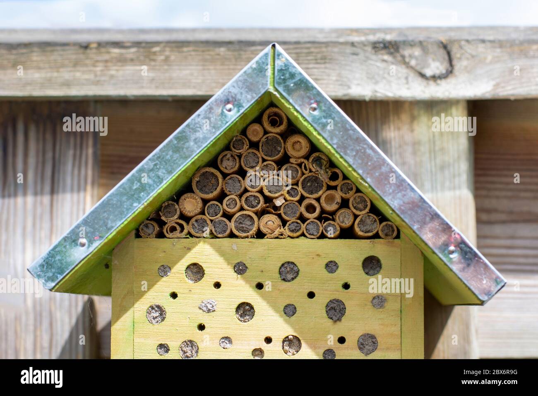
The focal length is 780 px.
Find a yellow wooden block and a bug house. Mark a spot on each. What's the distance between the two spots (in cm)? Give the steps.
Yellow wooden block: pixel (263, 298), depth ≈ 39.8 cm
Bug house: pixel (268, 238), depth ≈ 39.9 cm
Offset across the image ≈ 3.1 cm
Depth offset = 39.9 − 39.8 = 0.1 cm
Straight-line distance = √(offset across the image² + depth offset²) = √(3.1² + 0.1²) = 3.1 cm
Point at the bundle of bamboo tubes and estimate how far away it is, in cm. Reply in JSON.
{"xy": [269, 193], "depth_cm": 39.6}
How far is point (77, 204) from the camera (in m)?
0.483
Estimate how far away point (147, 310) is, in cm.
39.9
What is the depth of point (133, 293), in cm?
39.9
